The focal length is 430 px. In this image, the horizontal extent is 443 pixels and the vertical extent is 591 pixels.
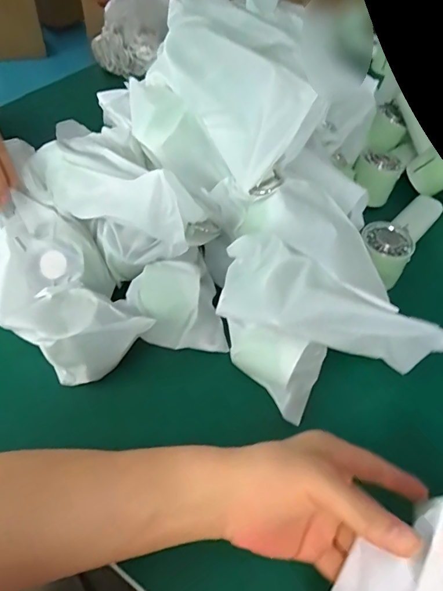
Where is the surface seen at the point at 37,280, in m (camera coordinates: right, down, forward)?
(-0.187, -0.015, 0.437)

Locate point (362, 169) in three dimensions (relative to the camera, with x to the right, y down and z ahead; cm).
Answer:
(20.3, -18.0, 61.8)

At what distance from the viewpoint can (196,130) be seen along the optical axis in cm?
45.3

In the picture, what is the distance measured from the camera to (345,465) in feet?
1.077

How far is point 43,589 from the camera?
17.29 inches

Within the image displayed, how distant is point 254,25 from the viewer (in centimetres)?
47.5

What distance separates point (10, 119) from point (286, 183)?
1.969 feet

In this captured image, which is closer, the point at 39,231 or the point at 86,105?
the point at 39,231

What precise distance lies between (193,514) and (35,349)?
0.628 metres

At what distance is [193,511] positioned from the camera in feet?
0.975

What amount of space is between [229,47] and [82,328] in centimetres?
29.7

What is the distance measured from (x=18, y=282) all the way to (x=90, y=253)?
0.253 ft

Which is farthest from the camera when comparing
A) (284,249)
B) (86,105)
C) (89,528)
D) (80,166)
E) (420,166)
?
(86,105)

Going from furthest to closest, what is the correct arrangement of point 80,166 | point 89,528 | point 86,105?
point 86,105, point 80,166, point 89,528

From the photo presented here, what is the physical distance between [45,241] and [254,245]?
0.722 feet

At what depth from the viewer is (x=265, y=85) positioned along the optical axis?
15.31 inches

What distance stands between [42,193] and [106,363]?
0.199 metres

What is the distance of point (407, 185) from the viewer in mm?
640

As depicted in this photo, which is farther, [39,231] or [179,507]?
[39,231]

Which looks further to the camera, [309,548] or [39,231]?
[39,231]

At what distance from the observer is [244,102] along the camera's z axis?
1.335 feet

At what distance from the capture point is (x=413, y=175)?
0.637 metres

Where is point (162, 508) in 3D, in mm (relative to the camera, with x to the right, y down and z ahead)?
(-41, 147, 297)
